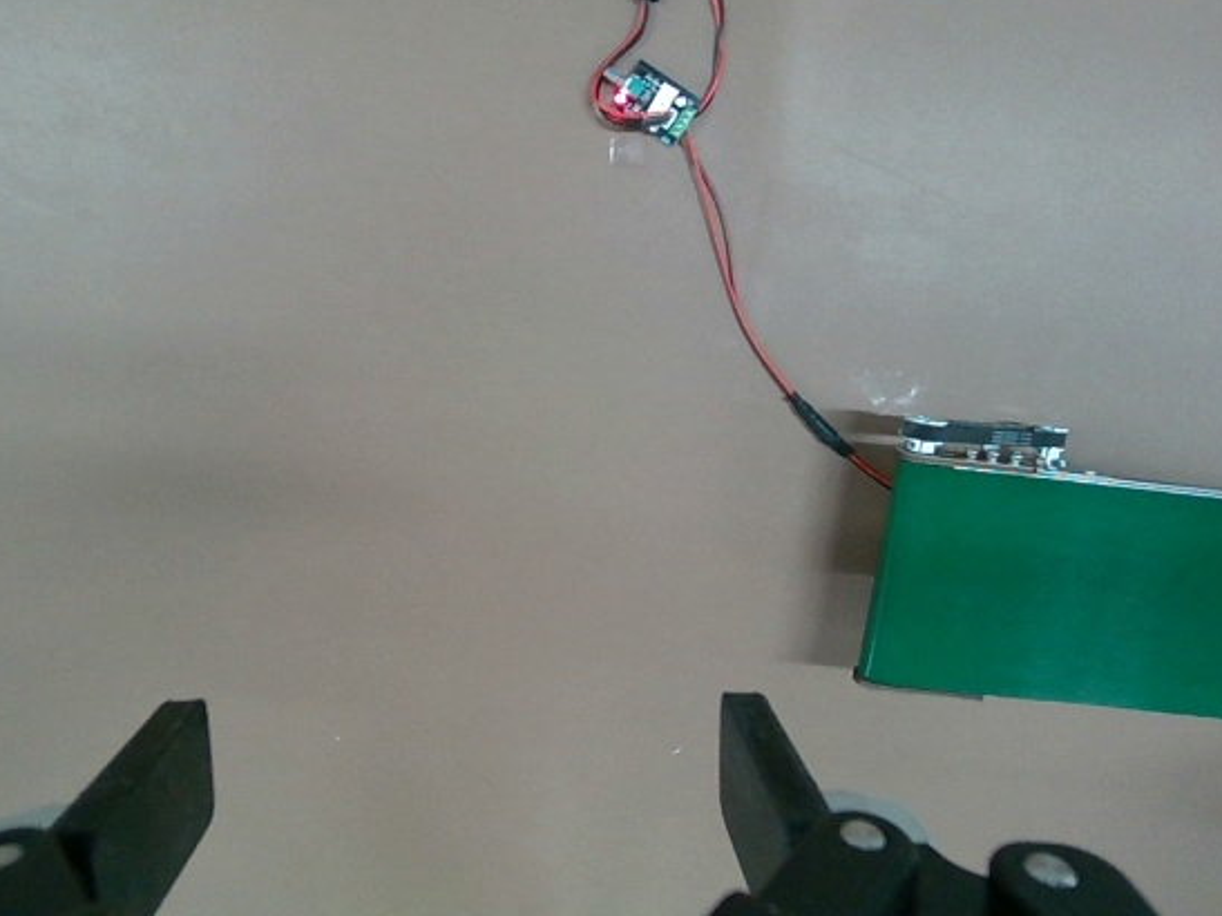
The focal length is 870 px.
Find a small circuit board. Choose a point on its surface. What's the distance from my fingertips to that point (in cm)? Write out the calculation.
Where the fingertips would meet: pixel (470, 716), depth ≈ 16.4 cm
Small circuit board: pixel (648, 94), depth ≈ 55.7 cm
Ahead = object depth - fingertip depth = 55.7 - 16.4 = 39.3 cm
Right of the fingertips ≈ 9.0 cm
Down from the fingertips ≈ -25.2 cm
Distance = sqrt(ahead^2 + right^2 + down^2) = sqrt(39.3^2 + 9.0^2 + (-25.2)^2) = 47.5 cm
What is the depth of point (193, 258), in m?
0.580
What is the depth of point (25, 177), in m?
0.571
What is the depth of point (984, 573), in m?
0.548
